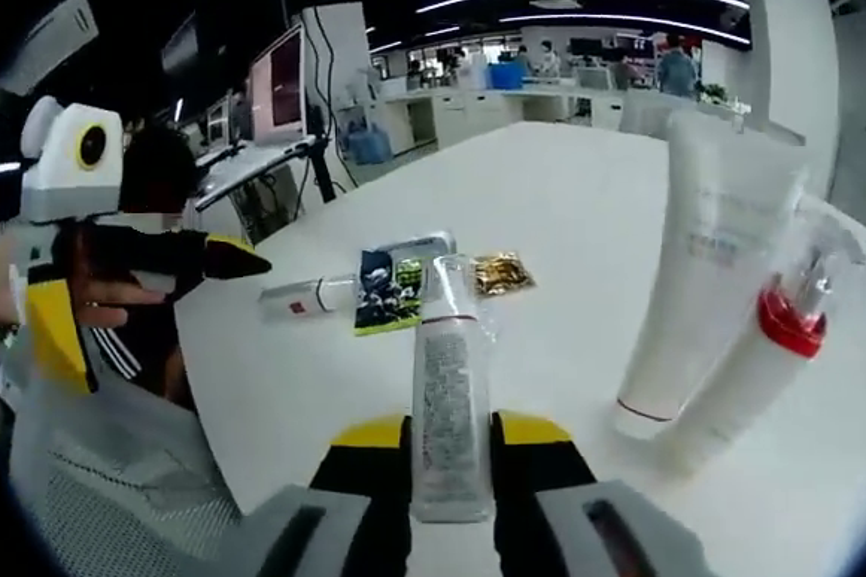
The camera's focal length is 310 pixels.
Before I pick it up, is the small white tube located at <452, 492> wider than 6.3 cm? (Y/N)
N.
